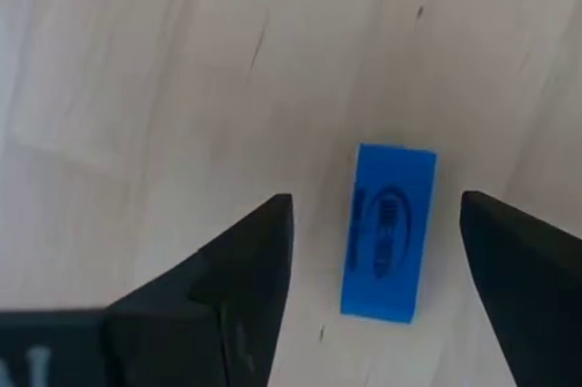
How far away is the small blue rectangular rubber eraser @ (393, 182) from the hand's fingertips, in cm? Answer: 0.9
